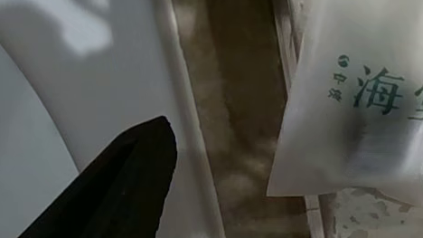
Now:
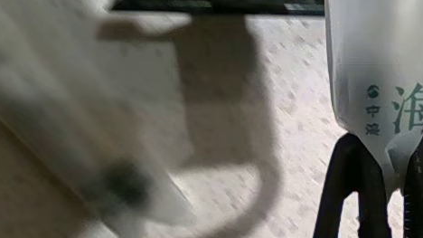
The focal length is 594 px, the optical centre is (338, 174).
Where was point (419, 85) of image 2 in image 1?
moved
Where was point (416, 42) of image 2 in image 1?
moved
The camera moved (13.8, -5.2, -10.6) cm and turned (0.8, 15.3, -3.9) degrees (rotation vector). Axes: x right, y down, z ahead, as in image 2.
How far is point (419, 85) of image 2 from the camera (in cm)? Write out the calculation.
Same point in image 1: it moved, so can't triangulate
Depth by eye ≈ 11.2 cm
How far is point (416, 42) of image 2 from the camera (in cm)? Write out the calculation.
Same point in image 1: it moved, so can't triangulate
Depth by eye ≈ 10.8 cm
